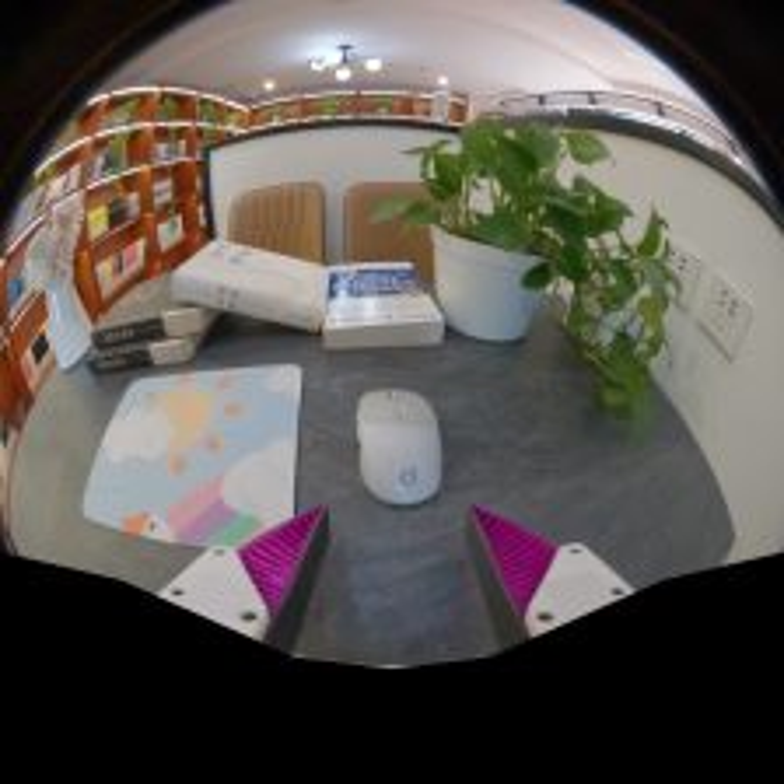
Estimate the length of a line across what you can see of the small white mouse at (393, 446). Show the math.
Actual size ≈ 5.5 cm
Edges: (362, 446), (439, 446)
Apparent size = 439 - 362 = 77 px
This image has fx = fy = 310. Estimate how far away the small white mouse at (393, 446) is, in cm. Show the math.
Depth = focal length × actual size / apparent size = 310 × 5.5 / 77 = 22.1 cm
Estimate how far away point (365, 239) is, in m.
0.863
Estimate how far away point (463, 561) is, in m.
0.180
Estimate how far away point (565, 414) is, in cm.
28.8
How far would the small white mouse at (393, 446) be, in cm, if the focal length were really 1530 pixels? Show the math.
Depth = focal length × actual size / apparent size = 1530 × 5.5 / 77 = 109.3 cm
